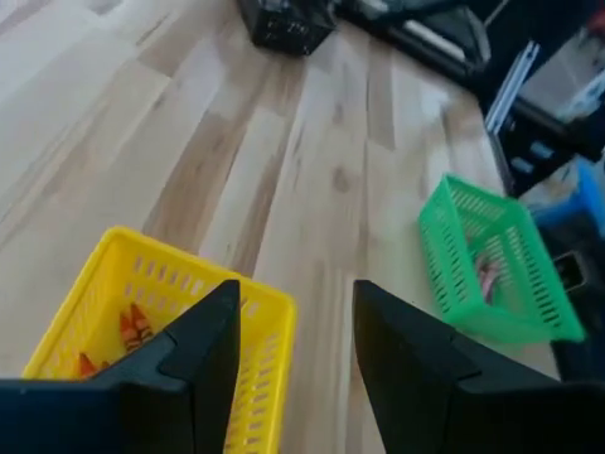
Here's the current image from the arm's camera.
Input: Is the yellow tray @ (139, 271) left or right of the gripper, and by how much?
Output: 3.2 in left or so.
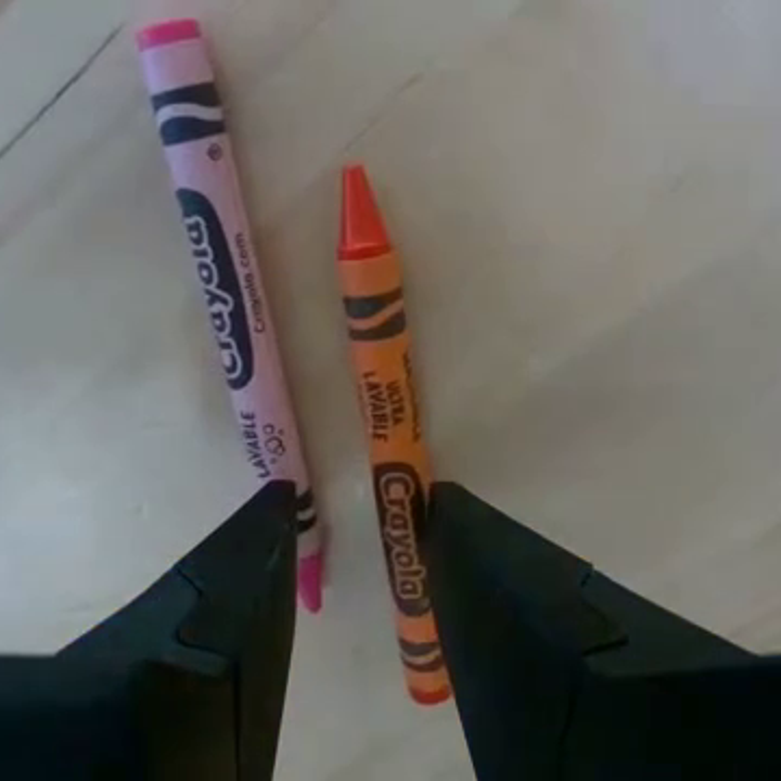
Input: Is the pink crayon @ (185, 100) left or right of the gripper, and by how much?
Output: 1.0 in left or so.
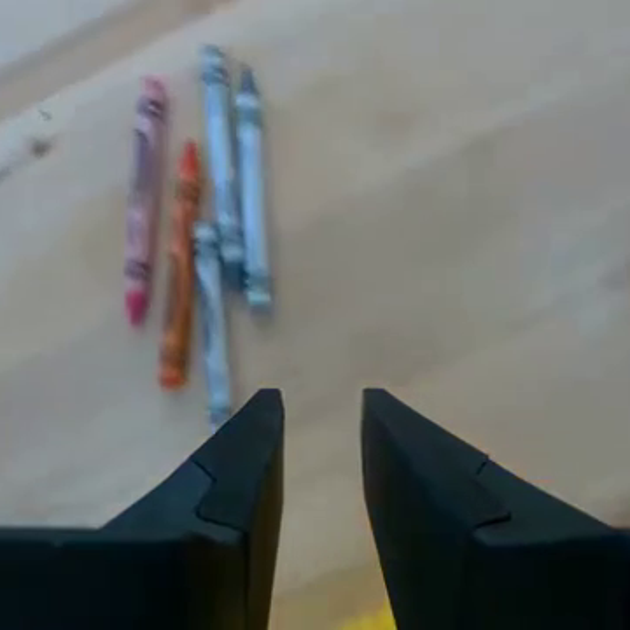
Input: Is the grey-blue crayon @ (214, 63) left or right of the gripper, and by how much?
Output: 1.3 in left or so.
